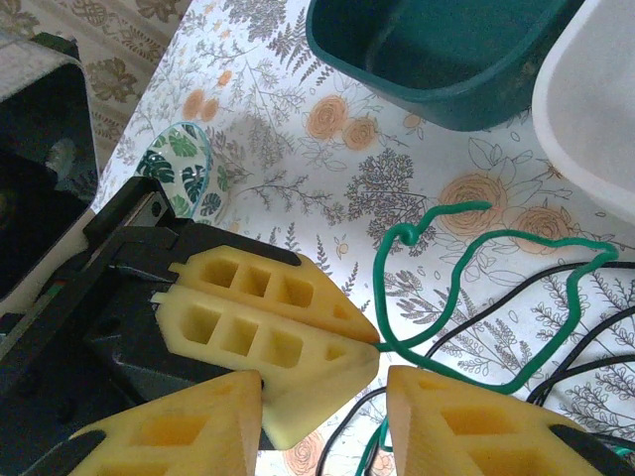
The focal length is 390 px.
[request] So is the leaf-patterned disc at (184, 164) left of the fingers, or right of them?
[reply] Pretty sure it's left.
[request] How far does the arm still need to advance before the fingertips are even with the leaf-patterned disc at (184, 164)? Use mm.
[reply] Around 316mm forward.
